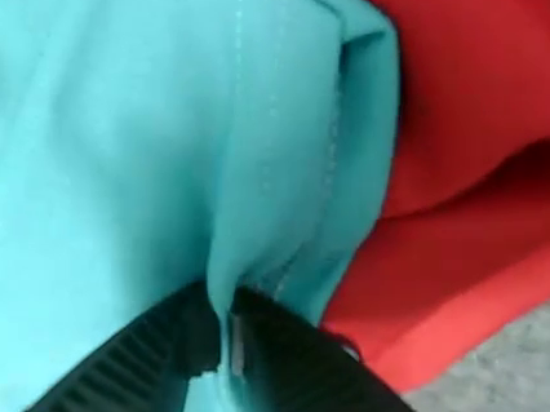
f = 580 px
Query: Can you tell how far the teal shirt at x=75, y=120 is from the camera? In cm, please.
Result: 9.8 cm.
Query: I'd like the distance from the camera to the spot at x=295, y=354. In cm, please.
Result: 10.5 cm.
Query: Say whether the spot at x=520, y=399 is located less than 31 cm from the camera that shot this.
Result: Yep.
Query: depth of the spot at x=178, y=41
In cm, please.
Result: 9.4 cm.
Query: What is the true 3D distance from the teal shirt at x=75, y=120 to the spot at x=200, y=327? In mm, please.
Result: 47 mm.
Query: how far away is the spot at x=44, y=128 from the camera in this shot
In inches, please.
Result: 3.8 in.
